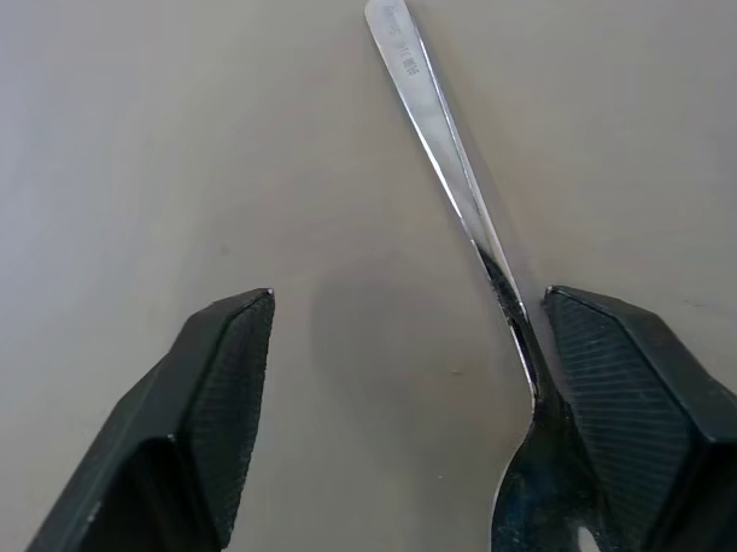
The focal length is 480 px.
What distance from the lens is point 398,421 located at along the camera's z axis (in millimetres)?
100

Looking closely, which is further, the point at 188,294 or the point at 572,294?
the point at 188,294

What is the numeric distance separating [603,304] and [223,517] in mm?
70

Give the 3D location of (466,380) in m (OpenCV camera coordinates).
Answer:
(0.021, 0.022, 0.101)

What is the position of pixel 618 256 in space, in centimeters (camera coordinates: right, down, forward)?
(5.3, -0.4, 10.1)

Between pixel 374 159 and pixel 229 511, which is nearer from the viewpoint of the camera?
pixel 229 511

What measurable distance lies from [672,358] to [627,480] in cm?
2.0

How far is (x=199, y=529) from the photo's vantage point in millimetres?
66

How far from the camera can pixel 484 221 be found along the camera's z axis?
10.8cm

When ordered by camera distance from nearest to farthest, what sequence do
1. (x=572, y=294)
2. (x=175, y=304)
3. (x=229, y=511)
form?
(x=229, y=511) → (x=572, y=294) → (x=175, y=304)

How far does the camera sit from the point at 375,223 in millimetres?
115

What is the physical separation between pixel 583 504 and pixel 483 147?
0.255 feet

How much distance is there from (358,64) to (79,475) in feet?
0.37

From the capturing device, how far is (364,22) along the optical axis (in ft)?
0.43

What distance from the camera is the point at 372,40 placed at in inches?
5.08

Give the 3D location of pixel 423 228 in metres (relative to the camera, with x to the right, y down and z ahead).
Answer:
(0.013, -0.011, 0.112)

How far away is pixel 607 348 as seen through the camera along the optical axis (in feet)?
0.25

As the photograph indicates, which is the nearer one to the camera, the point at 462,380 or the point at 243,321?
the point at 243,321

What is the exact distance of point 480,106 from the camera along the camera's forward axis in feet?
0.37

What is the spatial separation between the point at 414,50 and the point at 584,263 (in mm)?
69

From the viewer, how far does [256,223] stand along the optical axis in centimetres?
12.0

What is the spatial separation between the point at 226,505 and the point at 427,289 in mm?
61

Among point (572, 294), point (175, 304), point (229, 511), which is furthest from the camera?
point (175, 304)
